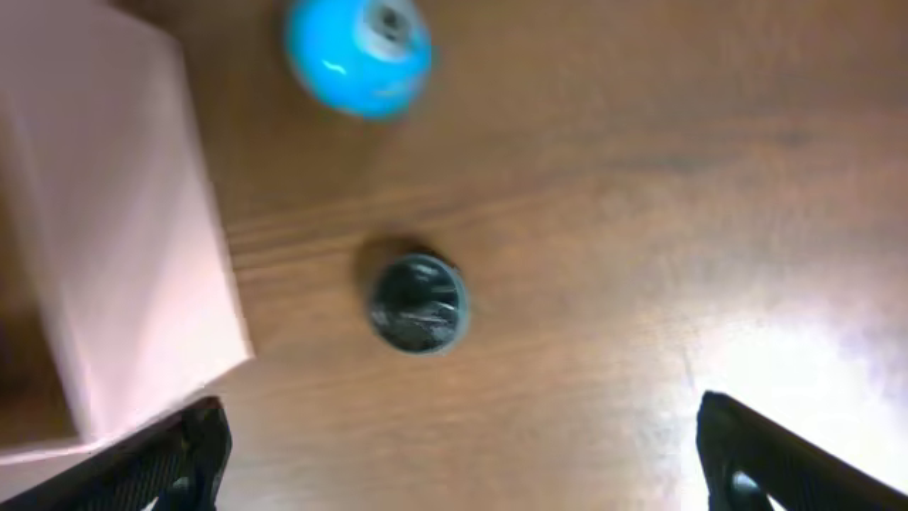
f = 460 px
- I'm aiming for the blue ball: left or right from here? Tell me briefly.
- Looks like left.
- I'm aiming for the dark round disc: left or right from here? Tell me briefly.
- Looks like left.
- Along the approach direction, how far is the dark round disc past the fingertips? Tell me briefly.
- About 13 centimetres.
